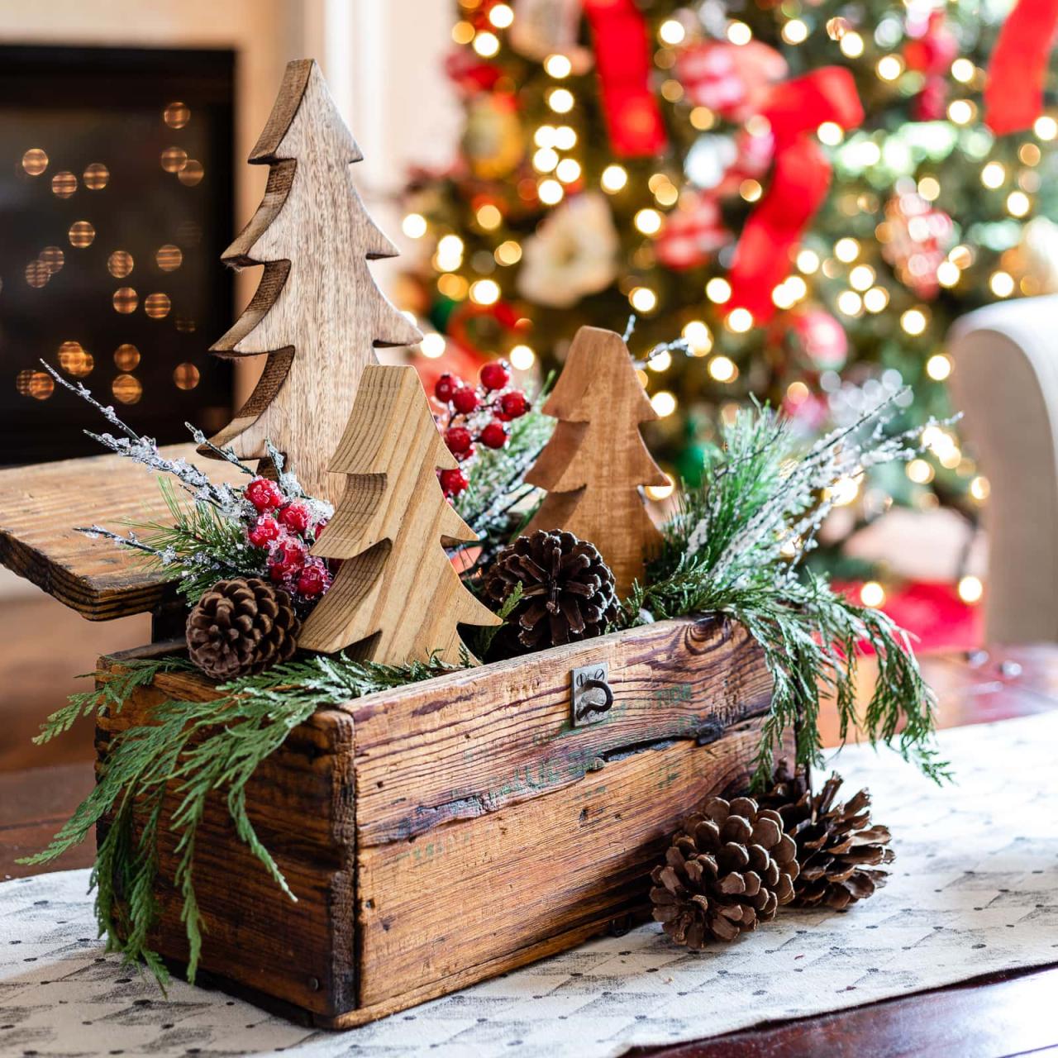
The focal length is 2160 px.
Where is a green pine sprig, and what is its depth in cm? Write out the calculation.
Pixel: (193, 778)
Endpoints: (91, 879), (342, 654)
Apparent size = √((342 - 91)² + (879 - 654)²) = 337 px
Physical size ≈ 17.4 cm
Depth = focal length × physical size / apparent size = 2160 × 17.4 / 337 = 111.5 cm
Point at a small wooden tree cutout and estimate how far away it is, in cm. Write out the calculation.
Pixel: (308, 284)
Endpoints: (302, 484), (314, 63)
Apparent size = √((314 - 302)² + (484 - 63)²) = 421 px
Physical size ≈ 24.1 cm
Depth = focal length × physical size / apparent size = 2160 × 24.1 / 421 = 123.6 cm
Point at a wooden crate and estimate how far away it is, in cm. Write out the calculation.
Pixel: (464, 820)
Endpoints: (157, 947), (770, 688)
Apparent size = √((770 - 157)² + (947 - 688)²) = 665 px
Physical size ≈ 35.4 cm
Depth = focal length × physical size / apparent size = 2160 × 35.4 / 665 = 115.0 cm
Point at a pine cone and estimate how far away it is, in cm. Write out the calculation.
Pixel: (724, 873)
Endpoints: (668, 933), (778, 812)
Apparent size = √((778 - 668)² + (933 - 812)²) = 164 px
Physical size ≈ 9.1 cm
Depth = focal length × physical size / apparent size = 2160 × 9.1 / 164 = 119.9 cm
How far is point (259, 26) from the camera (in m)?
3.60
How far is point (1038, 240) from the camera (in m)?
2.83
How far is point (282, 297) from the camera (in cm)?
121.9
